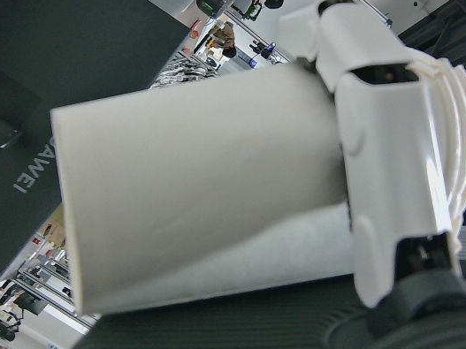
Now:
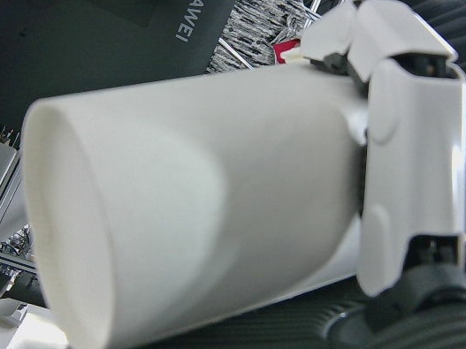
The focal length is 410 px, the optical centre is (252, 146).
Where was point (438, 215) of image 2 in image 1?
moved
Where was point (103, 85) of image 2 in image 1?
out of view
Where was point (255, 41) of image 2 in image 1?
hidden
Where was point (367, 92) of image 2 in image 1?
moved
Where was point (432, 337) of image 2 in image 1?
on the gripper
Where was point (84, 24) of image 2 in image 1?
out of view
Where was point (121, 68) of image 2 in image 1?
out of view
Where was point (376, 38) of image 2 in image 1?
moved
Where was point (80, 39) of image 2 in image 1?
out of view
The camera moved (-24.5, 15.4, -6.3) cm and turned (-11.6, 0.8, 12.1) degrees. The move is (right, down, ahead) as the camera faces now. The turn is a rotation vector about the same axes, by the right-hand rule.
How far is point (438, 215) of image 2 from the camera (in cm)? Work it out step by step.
In image 1: it moved, so can't triangulate
Depth ≈ 9.8 cm
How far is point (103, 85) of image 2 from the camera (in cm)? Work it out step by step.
In image 1: out of view, so can't triangulate
Depth ≈ 58.5 cm
